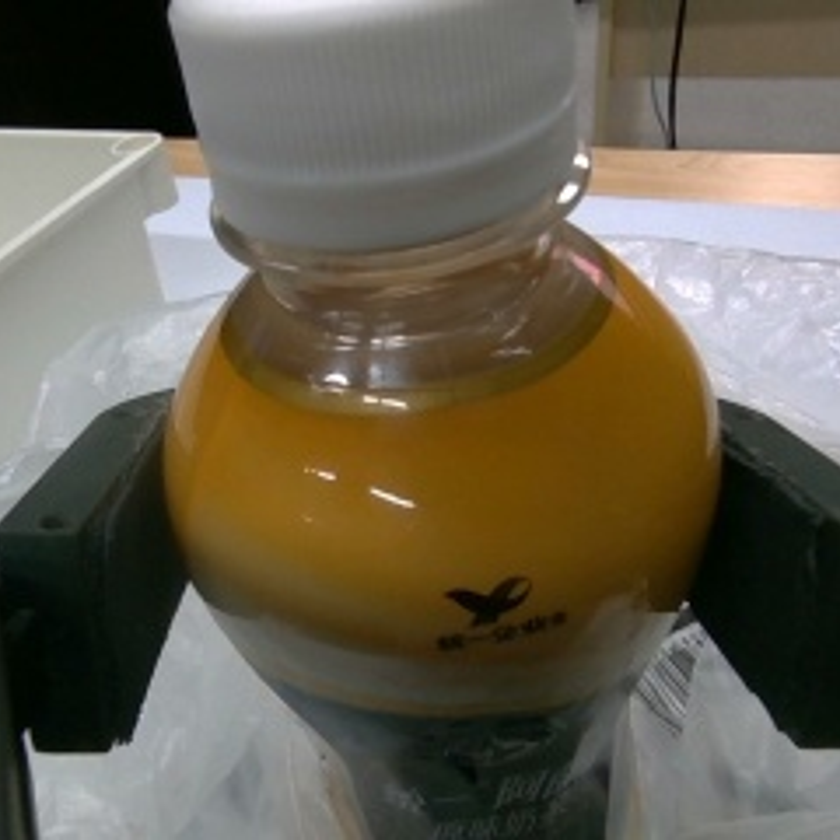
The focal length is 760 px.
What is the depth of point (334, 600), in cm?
6.6
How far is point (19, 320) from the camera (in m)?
0.235
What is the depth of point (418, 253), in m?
0.061
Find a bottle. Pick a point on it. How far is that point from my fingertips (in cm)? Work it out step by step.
Where the fingertips would meet: at (443, 463), depth ≈ 11.2 cm
Bottle: at (442, 442), depth ≈ 6.5 cm
Forward = object depth - fingertip depth = 6.5 - 11.2 = -4.7 cm
Right of the fingertips ≈ -0.4 cm
Down from the fingertips ≈ -0.5 cm
Distance = sqrt(forward^2 + right^2 + down^2) = sqrt((-4.7)^2 + (-0.4)^2 + (-0.5)^2) = 4.7 cm
